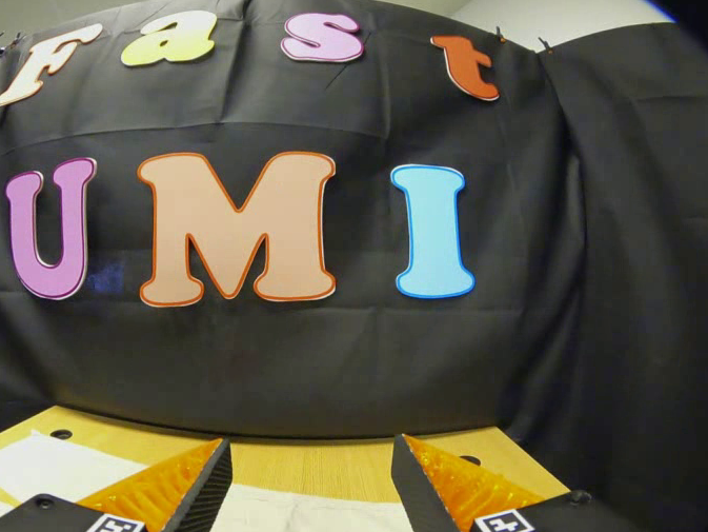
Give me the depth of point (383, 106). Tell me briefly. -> Around 58.3 cm.
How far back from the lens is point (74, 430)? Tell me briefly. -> About 45.0 cm.
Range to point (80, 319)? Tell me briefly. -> Depth: 47.8 cm.
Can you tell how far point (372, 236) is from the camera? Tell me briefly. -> It's about 57.4 cm away.
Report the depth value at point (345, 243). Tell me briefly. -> It's about 56.6 cm away.
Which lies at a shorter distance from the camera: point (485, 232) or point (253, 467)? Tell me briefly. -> Point (253, 467).
